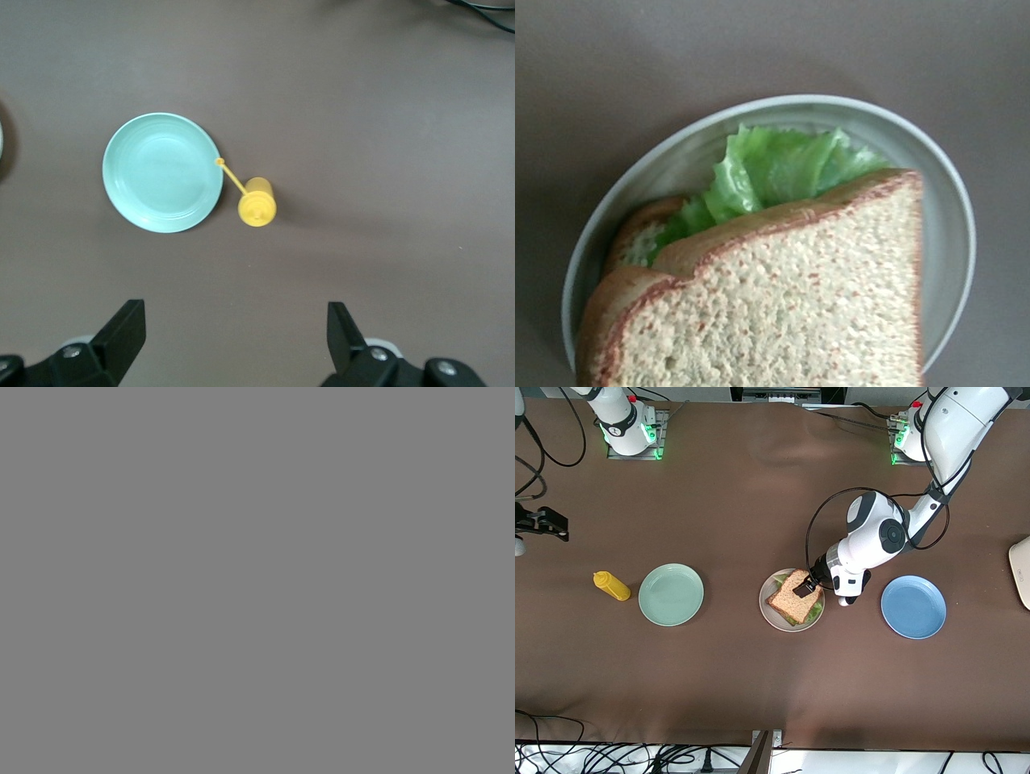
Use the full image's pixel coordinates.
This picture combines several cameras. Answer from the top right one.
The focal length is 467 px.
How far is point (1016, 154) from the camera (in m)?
0.25
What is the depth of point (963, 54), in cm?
21.3
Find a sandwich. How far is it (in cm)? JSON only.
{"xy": [761, 358], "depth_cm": 15.4}
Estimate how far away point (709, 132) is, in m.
0.18
